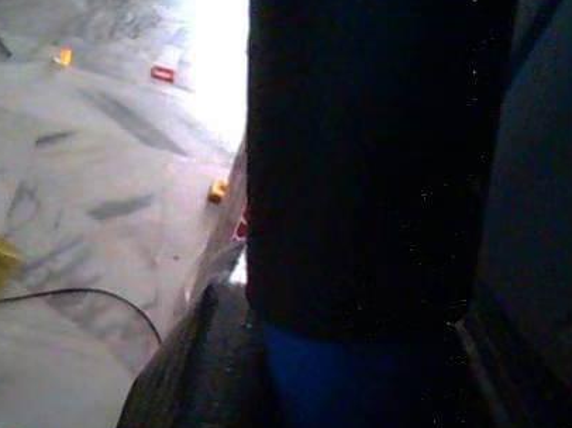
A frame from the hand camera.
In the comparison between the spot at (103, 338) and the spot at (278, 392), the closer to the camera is the spot at (278, 392).
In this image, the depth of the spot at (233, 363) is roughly 60 mm.
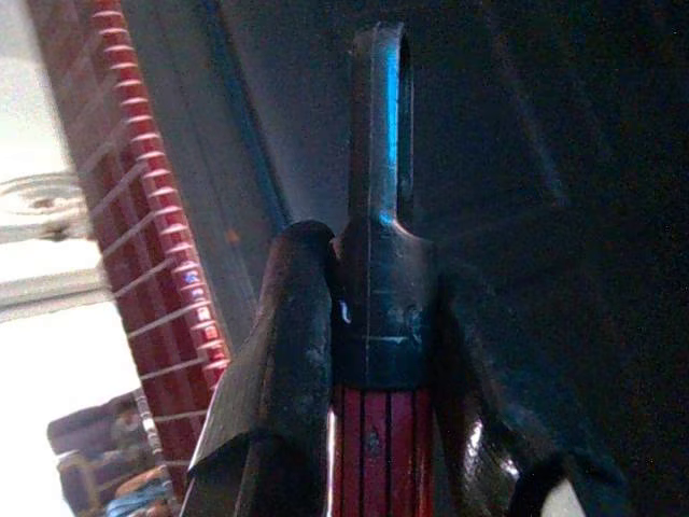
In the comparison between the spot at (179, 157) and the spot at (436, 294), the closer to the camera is the spot at (436, 294).
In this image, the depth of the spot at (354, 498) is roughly 78 mm.
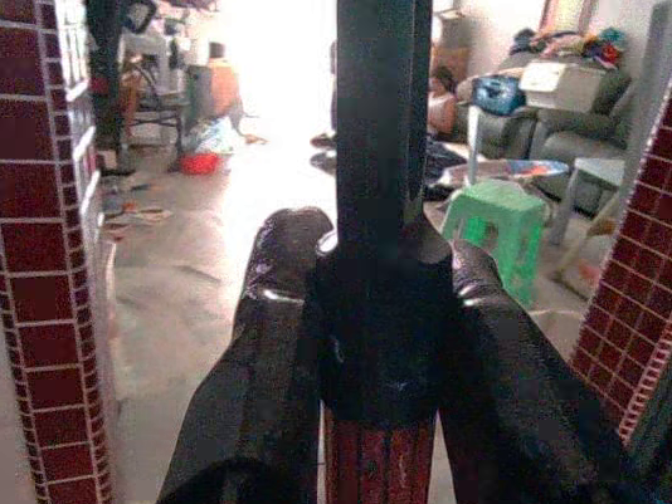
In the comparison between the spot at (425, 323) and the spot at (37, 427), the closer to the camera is the spot at (425, 323).
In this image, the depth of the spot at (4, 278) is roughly 461 mm.
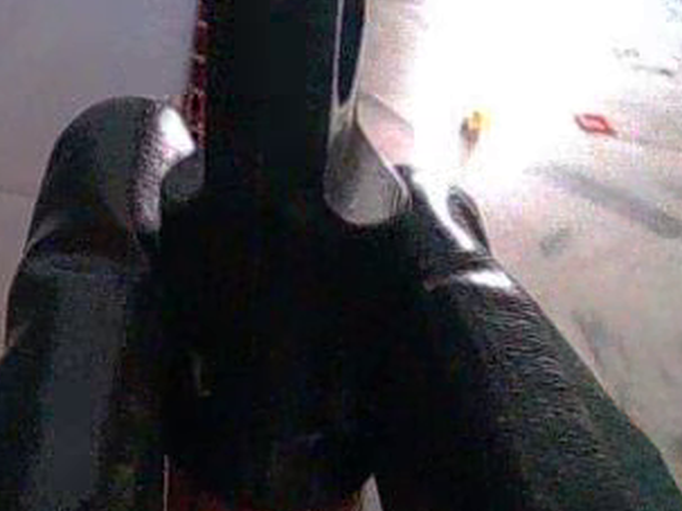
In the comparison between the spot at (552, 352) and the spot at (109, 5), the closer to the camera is the spot at (552, 352).
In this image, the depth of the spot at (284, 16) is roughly 67 mm.
